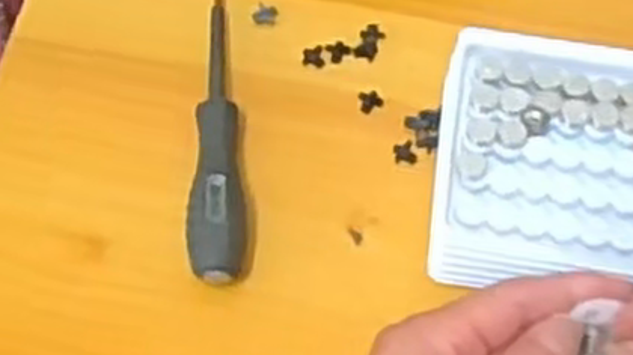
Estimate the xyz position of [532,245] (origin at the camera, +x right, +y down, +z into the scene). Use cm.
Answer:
(8.0, 2.6, 41.0)

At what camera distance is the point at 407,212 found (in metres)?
0.447

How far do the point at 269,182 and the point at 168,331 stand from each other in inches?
2.88

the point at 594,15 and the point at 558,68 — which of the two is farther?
the point at 594,15

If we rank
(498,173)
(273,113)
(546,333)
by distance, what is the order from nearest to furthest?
(546,333) → (498,173) → (273,113)

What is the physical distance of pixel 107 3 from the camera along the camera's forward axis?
47.2 cm

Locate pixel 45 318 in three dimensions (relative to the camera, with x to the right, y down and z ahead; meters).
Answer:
(-0.104, 0.054, 0.417)

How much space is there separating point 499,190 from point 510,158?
0.55 inches

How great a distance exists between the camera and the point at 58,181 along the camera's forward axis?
436 mm

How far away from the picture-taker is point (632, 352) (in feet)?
1.203

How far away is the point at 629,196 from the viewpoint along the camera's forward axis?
41.9 cm

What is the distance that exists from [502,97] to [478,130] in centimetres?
1.7

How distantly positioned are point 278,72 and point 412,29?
63 mm

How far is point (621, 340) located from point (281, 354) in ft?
0.434

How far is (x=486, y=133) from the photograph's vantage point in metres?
0.424

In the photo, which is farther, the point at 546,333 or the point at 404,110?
the point at 404,110

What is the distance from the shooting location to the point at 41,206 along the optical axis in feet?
1.416

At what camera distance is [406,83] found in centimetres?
47.1

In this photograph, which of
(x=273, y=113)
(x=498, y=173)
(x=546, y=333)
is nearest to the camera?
(x=546, y=333)

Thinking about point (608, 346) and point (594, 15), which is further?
point (594, 15)

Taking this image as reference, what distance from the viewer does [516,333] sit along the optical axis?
14.67 inches

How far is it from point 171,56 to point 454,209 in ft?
0.460

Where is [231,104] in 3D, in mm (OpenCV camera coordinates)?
(-35, -30, 450)
